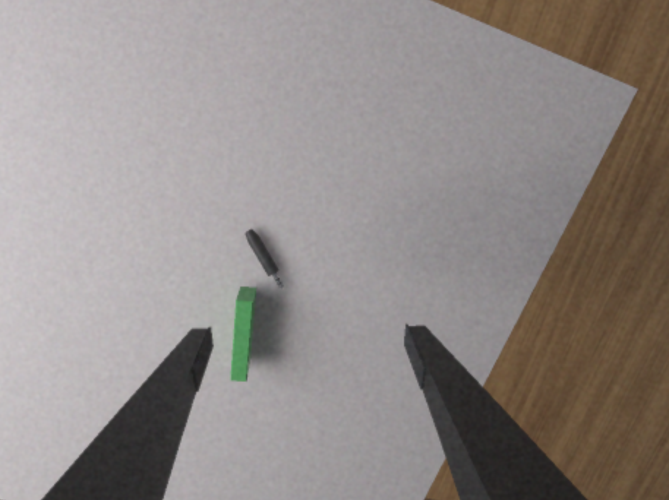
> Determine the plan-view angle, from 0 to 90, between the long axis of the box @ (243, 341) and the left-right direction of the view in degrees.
83
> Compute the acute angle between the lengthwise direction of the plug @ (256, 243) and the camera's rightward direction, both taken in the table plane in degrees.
63
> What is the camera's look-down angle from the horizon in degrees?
73
